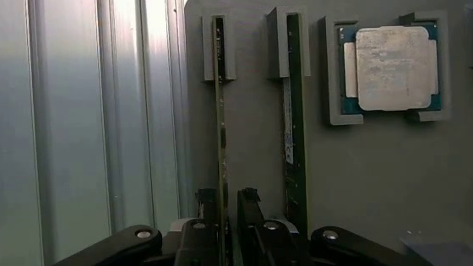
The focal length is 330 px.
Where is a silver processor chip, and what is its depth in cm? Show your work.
Location: (395, 67)
Opposite edges: (395, 26), (397, 110)
Span in the image = √((397 − 395)² + (110 − 26)²) = 84 px
True span ≈ 4.3 cm
Depth = focal length × true span ÷ span in the image = 330 × 4.3 ÷ 84 = 16.9 cm
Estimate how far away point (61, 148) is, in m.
0.186
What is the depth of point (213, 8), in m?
0.181
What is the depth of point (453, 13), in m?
0.184
